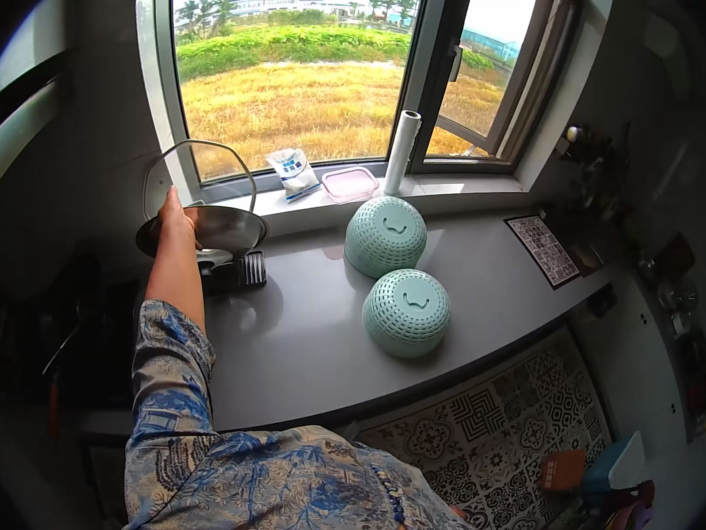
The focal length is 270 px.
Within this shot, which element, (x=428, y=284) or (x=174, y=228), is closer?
(x=174, y=228)

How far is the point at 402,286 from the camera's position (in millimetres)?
688

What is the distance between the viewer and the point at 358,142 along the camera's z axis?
140.39 inches

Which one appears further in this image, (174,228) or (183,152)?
(183,152)

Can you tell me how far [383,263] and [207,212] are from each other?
481mm

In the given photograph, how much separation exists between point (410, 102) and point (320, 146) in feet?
9.74

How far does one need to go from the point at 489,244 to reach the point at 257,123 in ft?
14.09

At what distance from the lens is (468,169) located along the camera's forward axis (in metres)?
1.14

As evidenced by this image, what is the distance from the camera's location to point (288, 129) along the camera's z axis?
13.395ft

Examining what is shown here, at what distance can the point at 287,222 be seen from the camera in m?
0.87

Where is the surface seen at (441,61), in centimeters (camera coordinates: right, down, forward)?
(26.7, -62.4, 62.7)

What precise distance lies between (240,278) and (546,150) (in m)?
1.35

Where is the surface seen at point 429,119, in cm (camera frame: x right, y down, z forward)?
(25.3, -49.1, 79.6)

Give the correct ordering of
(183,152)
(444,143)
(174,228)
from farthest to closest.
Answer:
(444,143)
(183,152)
(174,228)

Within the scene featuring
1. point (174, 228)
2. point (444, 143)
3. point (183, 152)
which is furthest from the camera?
point (444, 143)

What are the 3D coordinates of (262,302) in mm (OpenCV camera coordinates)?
(-282, 116, 811)

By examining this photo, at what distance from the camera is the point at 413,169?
983 mm

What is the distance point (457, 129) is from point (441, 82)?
54.5 cm

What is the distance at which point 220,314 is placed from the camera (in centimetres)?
72.5

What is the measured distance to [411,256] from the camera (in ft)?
2.48

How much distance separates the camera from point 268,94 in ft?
16.91

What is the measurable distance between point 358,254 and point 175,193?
520 millimetres
